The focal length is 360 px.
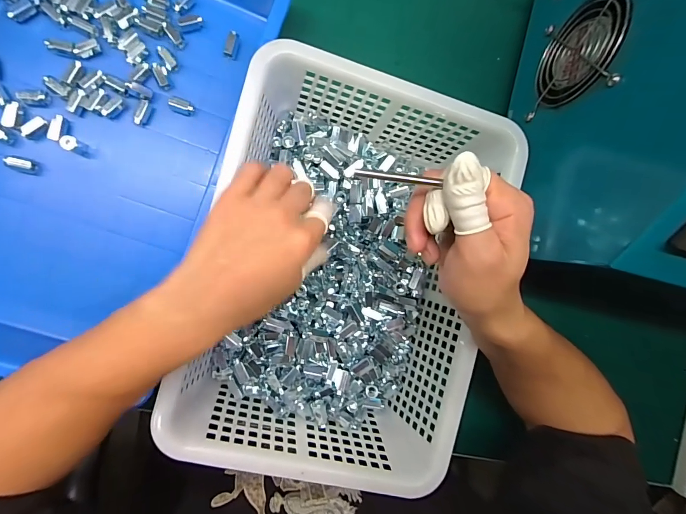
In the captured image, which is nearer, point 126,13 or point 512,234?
point 512,234

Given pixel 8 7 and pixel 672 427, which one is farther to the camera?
pixel 672 427

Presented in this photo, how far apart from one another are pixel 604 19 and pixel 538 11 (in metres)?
0.11

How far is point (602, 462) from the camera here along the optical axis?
12.23 inches

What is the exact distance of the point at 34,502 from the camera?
0.730ft

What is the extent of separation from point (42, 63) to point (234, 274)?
10.44 inches

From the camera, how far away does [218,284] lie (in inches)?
8.66

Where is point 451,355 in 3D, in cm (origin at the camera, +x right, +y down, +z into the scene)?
(9.1, 8.4, 32.0)

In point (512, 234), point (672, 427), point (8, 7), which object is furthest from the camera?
point (672, 427)

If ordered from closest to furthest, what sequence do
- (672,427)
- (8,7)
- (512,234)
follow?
(512,234), (8,7), (672,427)

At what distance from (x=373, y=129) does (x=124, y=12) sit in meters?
0.24

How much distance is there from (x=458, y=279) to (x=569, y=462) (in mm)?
206

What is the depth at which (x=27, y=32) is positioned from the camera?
0.937 ft

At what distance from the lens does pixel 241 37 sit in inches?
12.67

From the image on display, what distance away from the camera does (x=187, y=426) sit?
279 millimetres

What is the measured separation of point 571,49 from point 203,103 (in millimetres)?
320

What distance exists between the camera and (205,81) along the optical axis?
324 mm

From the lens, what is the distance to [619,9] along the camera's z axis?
267 mm

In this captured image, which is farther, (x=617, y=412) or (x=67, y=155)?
(x=617, y=412)

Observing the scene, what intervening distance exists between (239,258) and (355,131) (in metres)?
0.18

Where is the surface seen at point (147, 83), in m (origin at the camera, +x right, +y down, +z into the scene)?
(-0.176, -0.155, 0.308)

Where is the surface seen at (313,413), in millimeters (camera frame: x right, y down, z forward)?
(-28, 140, 332)

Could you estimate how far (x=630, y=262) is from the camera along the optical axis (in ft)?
0.76
